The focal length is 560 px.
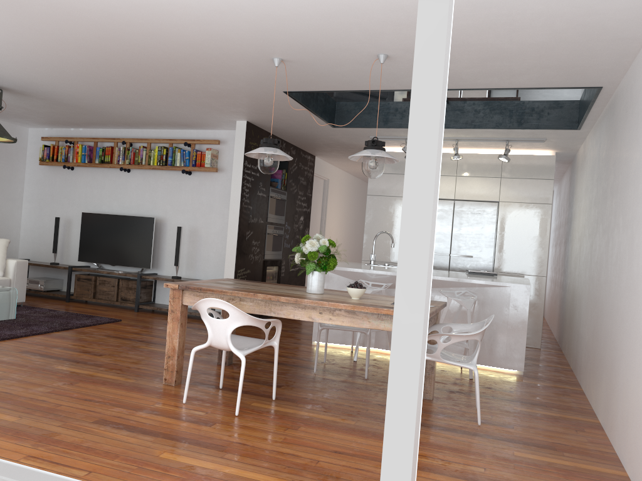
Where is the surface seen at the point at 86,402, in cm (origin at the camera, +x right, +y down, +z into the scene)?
(-146, 101, 348)

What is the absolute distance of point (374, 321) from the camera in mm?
3546

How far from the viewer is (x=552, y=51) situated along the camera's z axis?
3691 mm

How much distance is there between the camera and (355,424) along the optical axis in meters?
3.46

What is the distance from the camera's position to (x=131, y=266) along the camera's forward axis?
7.60 m

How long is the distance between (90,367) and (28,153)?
18.1ft

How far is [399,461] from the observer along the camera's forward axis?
1565mm

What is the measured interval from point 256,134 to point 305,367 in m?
3.27

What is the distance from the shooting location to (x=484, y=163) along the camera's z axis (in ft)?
23.8

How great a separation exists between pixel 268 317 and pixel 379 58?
4553mm

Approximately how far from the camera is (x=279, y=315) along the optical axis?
12.3ft

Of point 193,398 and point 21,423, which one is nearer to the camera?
point 21,423

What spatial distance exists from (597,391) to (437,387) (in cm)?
119

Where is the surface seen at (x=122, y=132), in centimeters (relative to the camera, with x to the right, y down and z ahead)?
(-284, -155, 796)

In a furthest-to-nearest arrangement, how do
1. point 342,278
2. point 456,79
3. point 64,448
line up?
1. point 342,278
2. point 456,79
3. point 64,448

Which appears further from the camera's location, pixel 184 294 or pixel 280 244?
pixel 280 244

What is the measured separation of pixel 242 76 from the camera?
4.86 metres

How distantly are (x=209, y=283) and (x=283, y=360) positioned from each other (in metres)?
1.28

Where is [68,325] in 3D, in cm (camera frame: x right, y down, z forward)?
(-267, 90, 587)

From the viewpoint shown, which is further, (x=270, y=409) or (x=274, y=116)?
(x=274, y=116)

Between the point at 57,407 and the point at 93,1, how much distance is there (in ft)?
8.23

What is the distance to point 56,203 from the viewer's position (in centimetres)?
832

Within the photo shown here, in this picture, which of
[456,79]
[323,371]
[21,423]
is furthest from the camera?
[323,371]
